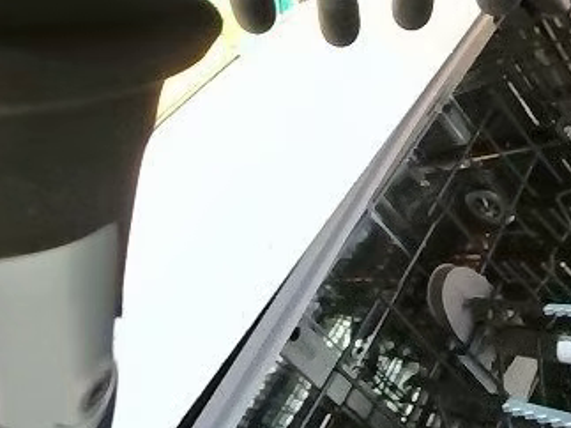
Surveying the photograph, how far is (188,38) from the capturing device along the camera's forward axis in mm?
63

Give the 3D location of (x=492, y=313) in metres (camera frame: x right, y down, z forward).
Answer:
(0.182, 0.088, 0.486)

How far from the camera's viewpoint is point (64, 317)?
0.070 meters

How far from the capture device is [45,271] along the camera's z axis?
6.5 centimetres

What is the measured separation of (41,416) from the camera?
0.257 ft

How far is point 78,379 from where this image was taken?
7.8 centimetres

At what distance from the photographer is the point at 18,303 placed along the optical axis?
0.216 ft

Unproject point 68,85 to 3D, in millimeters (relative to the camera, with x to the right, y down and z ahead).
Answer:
(-20, -12, 54)

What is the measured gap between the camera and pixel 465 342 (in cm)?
47.0

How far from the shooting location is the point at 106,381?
0.084 m

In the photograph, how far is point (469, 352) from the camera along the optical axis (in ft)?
1.534

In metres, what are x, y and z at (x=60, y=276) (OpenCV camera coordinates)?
(-0.025, 0.007, 0.066)
